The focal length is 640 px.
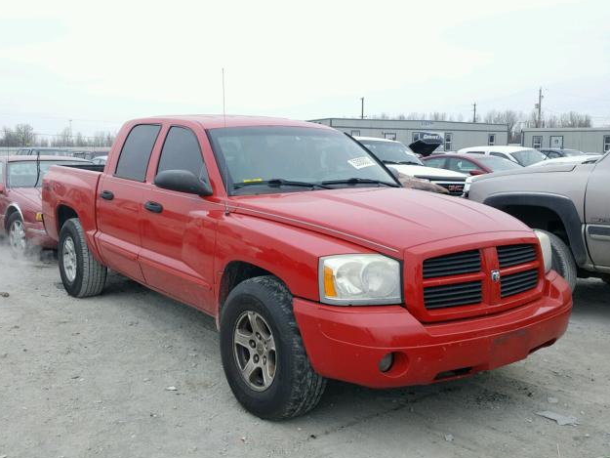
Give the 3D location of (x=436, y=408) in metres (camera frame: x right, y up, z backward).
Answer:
(0.81, -1.10, -3.94)

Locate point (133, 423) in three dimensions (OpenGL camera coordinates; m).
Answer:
(-0.99, -1.12, -3.71)

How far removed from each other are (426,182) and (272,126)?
3.02 metres

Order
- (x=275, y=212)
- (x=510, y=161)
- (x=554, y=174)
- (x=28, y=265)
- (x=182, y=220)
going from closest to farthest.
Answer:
(x=275, y=212)
(x=182, y=220)
(x=554, y=174)
(x=28, y=265)
(x=510, y=161)

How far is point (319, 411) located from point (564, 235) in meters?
3.47

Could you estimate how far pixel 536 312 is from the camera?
12.0 feet

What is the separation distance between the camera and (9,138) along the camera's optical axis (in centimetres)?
4693

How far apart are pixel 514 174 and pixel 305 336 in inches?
152

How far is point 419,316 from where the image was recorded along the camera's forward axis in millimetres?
3289

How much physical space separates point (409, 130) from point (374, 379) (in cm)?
4798

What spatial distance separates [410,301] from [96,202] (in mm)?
3702

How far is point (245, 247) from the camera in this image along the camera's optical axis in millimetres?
3841

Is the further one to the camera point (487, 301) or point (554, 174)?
point (554, 174)

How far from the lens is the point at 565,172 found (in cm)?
595

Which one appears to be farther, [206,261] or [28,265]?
[28,265]

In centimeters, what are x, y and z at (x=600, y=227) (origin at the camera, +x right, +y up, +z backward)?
(256, 2, -555)

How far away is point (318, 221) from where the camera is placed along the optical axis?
3.62m

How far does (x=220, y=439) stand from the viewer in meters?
3.52

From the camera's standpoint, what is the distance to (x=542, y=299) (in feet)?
12.6

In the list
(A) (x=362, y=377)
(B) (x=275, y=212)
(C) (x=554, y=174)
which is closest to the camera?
(A) (x=362, y=377)

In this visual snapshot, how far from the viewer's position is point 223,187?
4.32 m

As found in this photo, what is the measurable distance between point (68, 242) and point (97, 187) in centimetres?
93

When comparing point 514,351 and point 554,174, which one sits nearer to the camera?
point 514,351
